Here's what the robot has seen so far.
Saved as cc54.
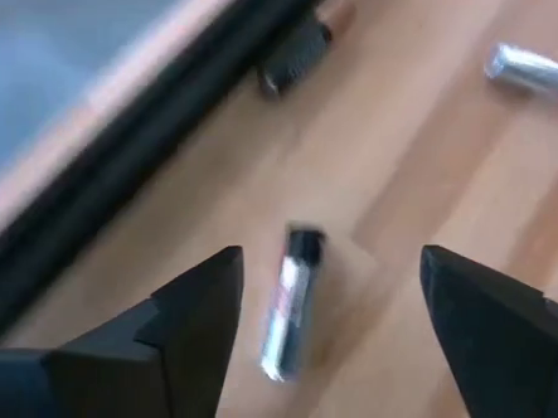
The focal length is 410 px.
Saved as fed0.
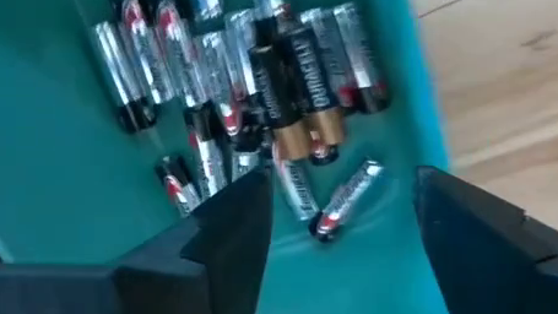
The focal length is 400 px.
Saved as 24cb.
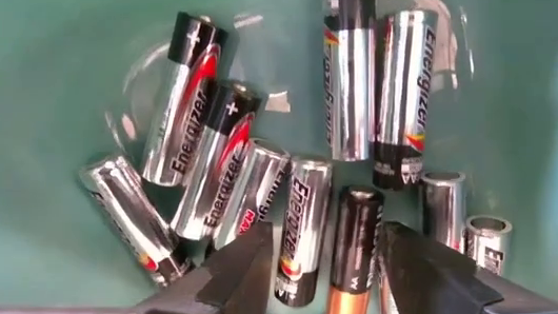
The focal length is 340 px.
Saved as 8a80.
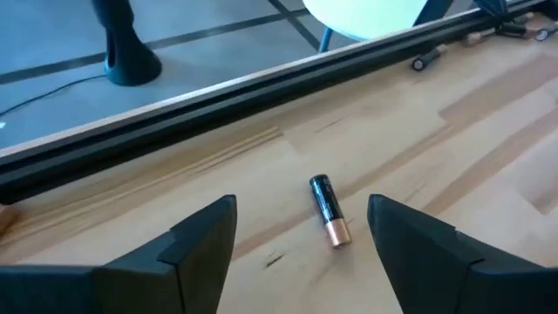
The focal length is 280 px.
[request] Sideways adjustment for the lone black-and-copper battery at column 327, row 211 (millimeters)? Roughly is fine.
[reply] 20 millimetres to the right
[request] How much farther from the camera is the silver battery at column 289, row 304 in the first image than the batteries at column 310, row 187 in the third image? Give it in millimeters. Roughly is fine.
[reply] 35 millimetres
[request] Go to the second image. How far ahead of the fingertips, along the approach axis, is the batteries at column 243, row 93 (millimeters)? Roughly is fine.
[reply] Around 66 millimetres
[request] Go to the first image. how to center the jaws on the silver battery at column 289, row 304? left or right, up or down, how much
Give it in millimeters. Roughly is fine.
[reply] 14 millimetres to the left, then 24 millimetres down
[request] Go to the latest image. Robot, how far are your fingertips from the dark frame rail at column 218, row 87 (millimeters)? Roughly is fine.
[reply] Around 143 millimetres
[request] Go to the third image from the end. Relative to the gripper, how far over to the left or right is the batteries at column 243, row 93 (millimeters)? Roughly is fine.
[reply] 40 millimetres to the left
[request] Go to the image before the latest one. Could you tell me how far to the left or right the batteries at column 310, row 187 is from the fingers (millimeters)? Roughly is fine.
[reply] 8 millimetres to the left
